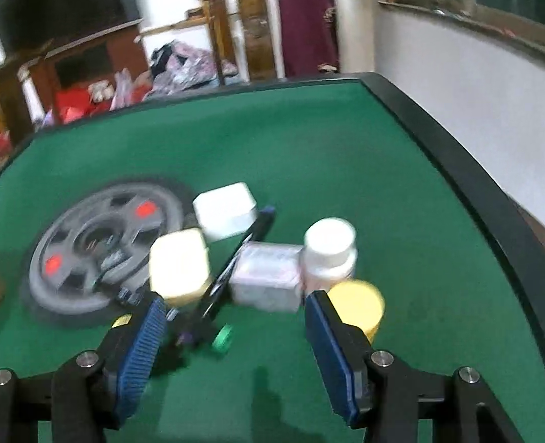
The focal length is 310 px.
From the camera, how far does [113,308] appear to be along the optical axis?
0.24 m

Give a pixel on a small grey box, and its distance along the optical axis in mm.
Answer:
[267, 277], 214 mm

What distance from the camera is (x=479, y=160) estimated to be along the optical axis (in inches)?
44.17

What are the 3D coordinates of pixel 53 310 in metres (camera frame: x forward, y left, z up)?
(0.238, 0.206, -0.087)

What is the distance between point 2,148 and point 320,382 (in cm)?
279.0

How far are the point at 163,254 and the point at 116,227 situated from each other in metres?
0.11

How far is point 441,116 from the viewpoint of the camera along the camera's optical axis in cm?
133.7

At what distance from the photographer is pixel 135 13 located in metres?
1.61

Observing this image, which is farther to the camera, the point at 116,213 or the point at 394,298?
the point at 116,213

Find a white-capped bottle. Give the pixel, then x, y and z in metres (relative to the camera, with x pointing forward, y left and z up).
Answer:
(328,251), at (0.195, -0.035, -0.019)

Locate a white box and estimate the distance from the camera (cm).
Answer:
(227, 211), 29.0 cm

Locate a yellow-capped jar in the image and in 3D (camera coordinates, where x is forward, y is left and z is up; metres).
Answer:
(356, 303), at (0.191, -0.054, -0.052)

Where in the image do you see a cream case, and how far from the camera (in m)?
(179, 265), 0.248 m

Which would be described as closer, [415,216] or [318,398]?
[318,398]

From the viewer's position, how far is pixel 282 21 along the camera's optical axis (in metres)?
1.02

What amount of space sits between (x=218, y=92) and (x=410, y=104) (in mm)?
377

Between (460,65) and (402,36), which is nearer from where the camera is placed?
(460,65)

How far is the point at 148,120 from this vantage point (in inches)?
22.08

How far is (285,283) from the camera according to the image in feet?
0.69

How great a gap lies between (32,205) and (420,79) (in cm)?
173.4

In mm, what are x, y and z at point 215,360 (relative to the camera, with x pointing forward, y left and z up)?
(204, 38, -98)

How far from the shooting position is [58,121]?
981mm
